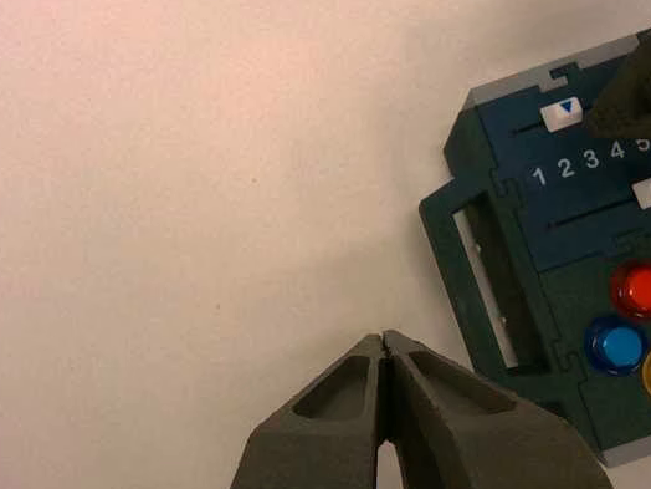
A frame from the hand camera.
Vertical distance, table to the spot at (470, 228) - 5 centimeters
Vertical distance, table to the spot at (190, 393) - 0 centimeters
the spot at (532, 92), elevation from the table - 9 centimeters
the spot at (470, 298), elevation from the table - 9 centimeters
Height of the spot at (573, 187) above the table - 9 centimeters
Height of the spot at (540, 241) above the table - 9 centimeters
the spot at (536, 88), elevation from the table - 9 centimeters
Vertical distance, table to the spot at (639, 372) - 9 centimeters
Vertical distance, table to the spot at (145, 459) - 0 centimeters
